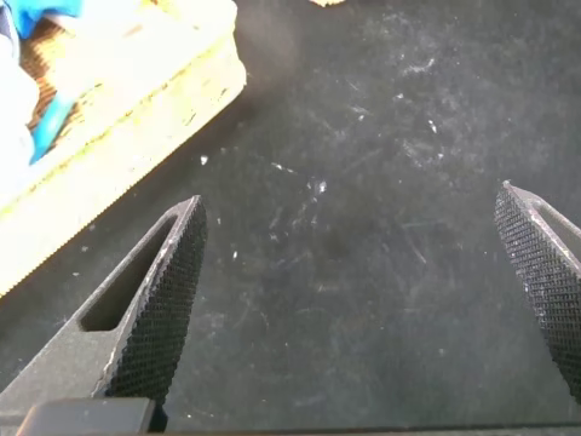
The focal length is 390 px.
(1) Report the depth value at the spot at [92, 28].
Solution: 31.2cm
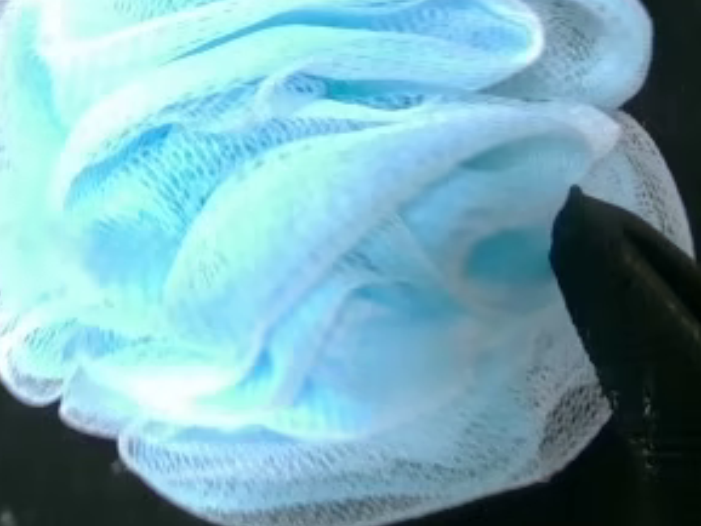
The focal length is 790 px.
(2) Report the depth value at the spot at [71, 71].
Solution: 10.4cm
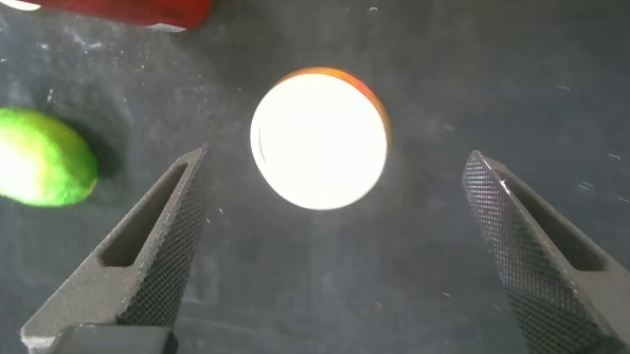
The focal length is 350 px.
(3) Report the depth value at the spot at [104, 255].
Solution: 7.7cm
